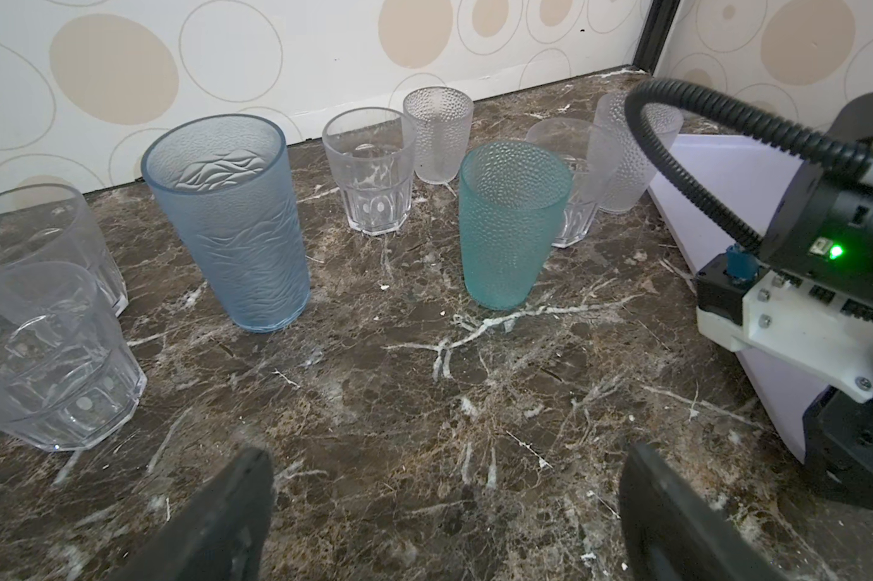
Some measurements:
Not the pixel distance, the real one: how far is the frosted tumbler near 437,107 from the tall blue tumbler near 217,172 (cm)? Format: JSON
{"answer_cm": 24.4}
